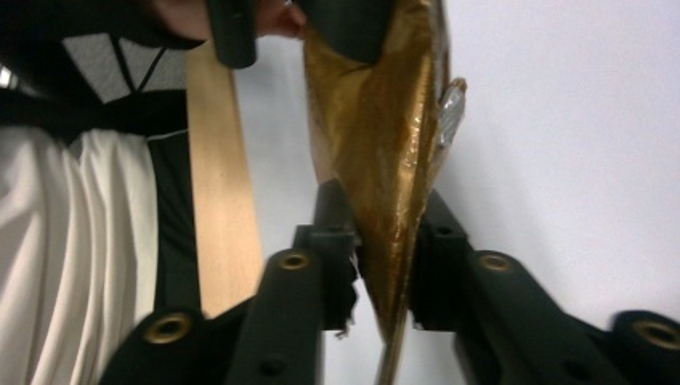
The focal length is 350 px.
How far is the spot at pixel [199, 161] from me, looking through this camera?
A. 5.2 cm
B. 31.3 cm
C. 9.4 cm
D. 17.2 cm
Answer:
B. 31.3 cm
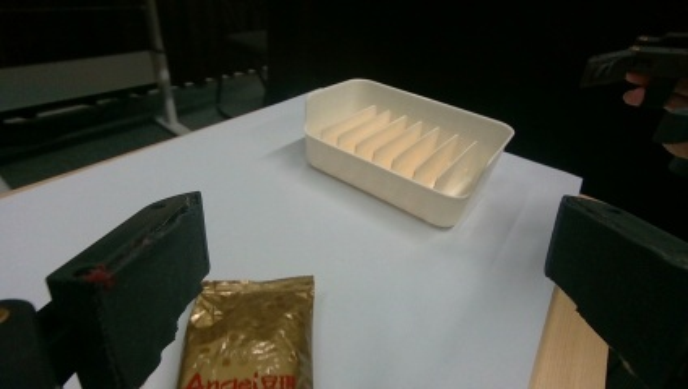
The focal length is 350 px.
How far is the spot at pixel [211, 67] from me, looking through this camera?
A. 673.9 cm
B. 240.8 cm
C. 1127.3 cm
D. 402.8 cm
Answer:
B. 240.8 cm
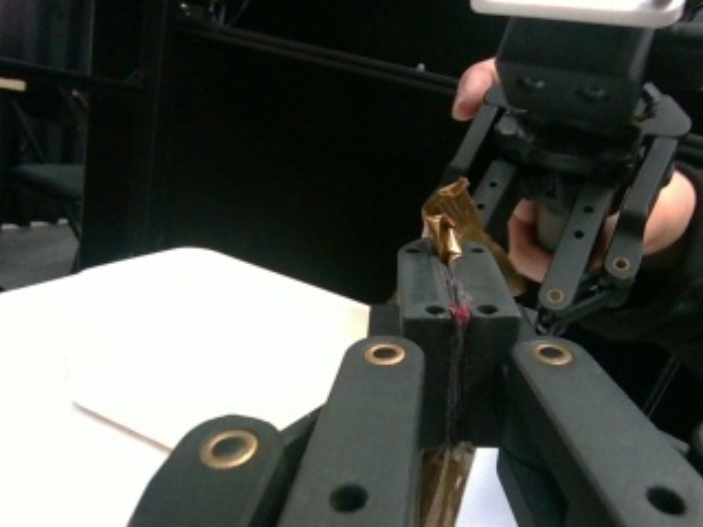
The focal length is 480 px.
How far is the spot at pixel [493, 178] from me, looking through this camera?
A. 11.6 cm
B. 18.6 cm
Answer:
B. 18.6 cm
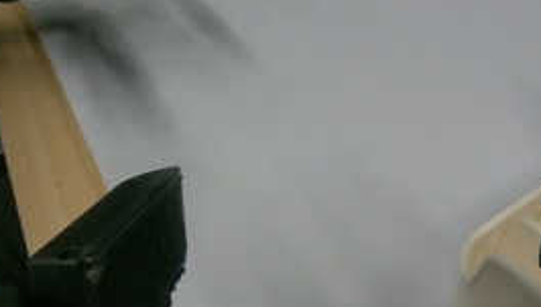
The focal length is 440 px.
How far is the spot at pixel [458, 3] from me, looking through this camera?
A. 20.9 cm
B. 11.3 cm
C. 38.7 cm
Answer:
C. 38.7 cm
